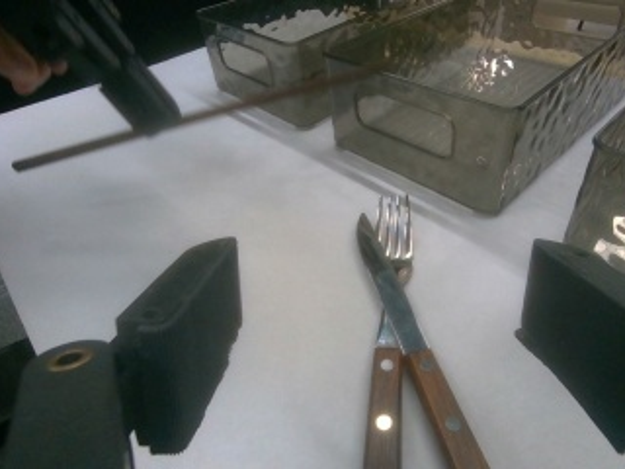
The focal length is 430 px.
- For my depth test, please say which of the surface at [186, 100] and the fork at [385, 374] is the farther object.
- the surface at [186, 100]
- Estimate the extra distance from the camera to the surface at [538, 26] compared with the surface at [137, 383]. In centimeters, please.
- 35.2 centimeters
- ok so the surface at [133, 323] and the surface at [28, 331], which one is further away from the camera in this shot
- the surface at [28, 331]
